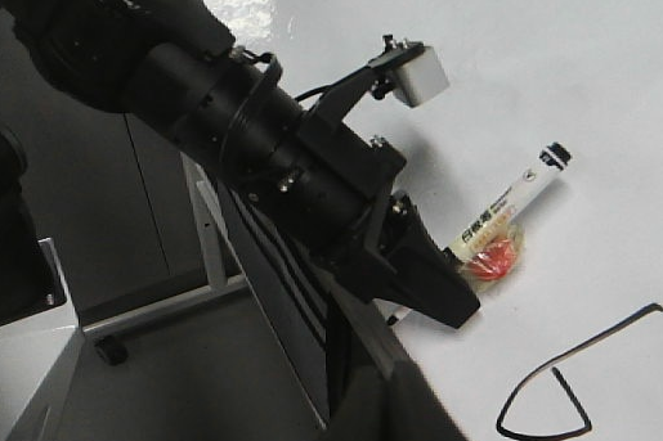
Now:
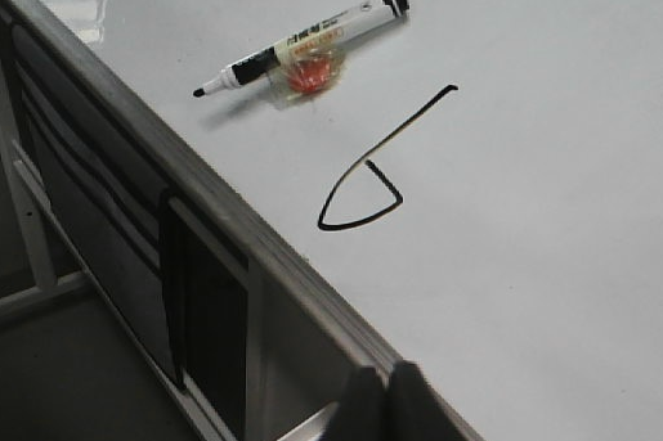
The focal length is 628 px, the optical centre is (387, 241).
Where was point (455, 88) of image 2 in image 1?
[660, 308]
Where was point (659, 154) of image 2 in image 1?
out of view
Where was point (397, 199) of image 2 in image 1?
[585, 425]
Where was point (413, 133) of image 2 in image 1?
[609, 349]
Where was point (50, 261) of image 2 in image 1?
[222, 264]
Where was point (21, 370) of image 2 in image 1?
[193, 360]
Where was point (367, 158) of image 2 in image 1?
[554, 365]
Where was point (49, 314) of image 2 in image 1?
[218, 308]
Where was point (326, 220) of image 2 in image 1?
[505, 424]
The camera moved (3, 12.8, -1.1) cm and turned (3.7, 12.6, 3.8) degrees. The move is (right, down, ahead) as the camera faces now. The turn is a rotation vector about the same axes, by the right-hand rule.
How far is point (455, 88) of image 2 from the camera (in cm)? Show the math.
In image 1: (660, 308)
Lens distortion: small
With the camera's turn undone = (660, 308) rotated by (-3.7, -12.6, -3.8) degrees = (514, 331)
Shift in y = 331 - 88 = 243 px
Pixels from centre = 331 - 241 = 90 px
Depth = (focal length · move down - pixels from centre · move ahead) / shift = (628 · 12.8 - 90 · (-1.1)) / 243 = (8038.4 - (-99)) / 243 = 8137.4 / 243 = 33.5 cm
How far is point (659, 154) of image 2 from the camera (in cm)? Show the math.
In image 1: out of view, so can't triangulate
Depth ≈ 28.6 cm
